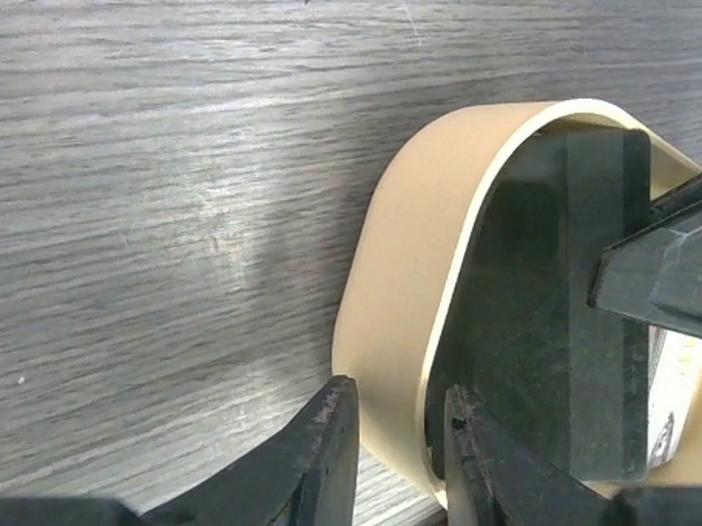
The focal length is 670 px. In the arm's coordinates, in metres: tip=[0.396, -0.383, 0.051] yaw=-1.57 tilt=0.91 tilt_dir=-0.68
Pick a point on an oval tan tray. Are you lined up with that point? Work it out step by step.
Oval tan tray: pixel (438, 178)
Where the gripper would land if lowered straight down: (330, 365)
Offset right in the image ~ 0.008 m
Offset up in the image ~ 0.047 m
Image right, in the arm's axes = (cos(yaw), sin(yaw)) = (cos(-1.57), sin(-1.57)) = (0.001, -1.000)
Image up, in the arm's axes = (-sin(yaw), cos(yaw)) = (1.000, 0.001)
Move = offset right * image right + offset up * image up = 0.008 * (0.001, -1.000) + 0.047 * (1.000, 0.001) = (0.047, -0.008) m
Target = tip + move = (0.396, -0.383) + (0.047, -0.008) = (0.443, -0.391) m
Length of the move = sqrt(0.047**2 + (-0.008)**2) = 0.048 m
Lined up (within 0.02 m)? 0.048 >= 0.02, so no
